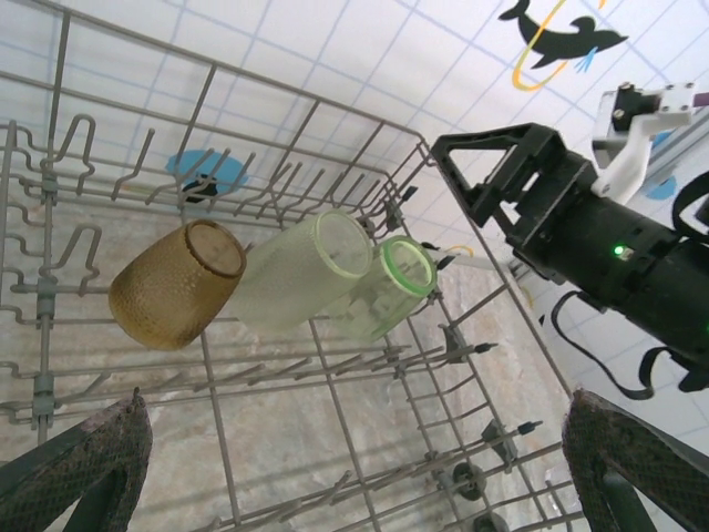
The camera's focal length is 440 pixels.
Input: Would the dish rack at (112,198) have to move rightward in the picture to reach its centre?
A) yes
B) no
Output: A
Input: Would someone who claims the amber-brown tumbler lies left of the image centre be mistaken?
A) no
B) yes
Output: A
